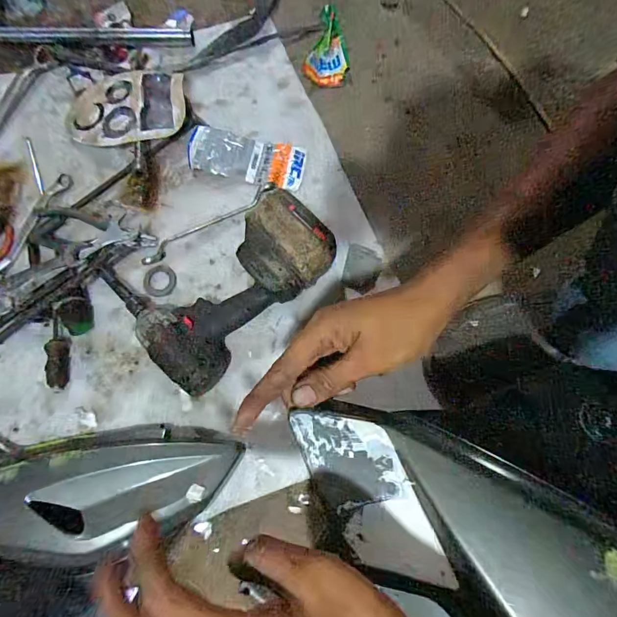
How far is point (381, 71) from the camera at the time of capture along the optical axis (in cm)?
63.9

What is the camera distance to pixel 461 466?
0.884 feet

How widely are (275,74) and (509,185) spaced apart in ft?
1.354

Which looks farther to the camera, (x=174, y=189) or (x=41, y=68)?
(x=41, y=68)

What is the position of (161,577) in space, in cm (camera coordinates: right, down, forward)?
(-7.2, 13.2, 18.8)

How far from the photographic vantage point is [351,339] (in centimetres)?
27.7

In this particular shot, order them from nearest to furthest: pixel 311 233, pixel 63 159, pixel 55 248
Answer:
pixel 311 233 → pixel 55 248 → pixel 63 159

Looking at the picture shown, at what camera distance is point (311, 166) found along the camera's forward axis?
1.904 feet

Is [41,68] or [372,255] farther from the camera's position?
[41,68]

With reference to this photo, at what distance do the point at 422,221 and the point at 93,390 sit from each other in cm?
49.6

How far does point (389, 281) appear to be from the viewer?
0.519m

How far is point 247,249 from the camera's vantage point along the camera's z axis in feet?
1.566

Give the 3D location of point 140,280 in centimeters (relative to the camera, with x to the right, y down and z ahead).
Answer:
(-23.4, -3.9, 53.4)

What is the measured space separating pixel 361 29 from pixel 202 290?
557 mm

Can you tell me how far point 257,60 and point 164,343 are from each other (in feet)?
1.649

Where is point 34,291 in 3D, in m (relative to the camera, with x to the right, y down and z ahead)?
(-0.361, -0.022, 0.505)

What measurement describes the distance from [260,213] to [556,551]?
42.0cm

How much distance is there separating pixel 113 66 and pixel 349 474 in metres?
0.740

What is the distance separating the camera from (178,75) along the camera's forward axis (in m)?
0.629

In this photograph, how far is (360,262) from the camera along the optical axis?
20.88 inches

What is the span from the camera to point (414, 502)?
264 mm

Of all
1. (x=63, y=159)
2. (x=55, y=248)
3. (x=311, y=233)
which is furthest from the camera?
(x=63, y=159)

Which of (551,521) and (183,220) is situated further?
(183,220)
